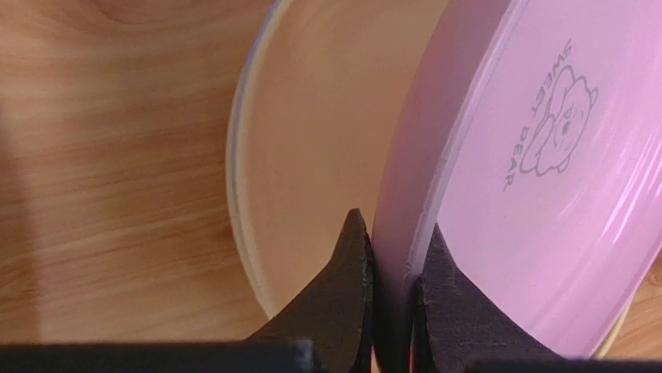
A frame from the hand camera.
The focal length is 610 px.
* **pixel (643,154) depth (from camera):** 8 inches
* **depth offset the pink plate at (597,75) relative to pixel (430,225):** 3 inches
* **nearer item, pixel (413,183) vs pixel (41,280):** Pixel (413,183)
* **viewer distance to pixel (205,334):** 9 inches
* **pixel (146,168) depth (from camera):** 9 inches
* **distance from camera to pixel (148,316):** 9 inches
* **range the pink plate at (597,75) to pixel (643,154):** 2 inches
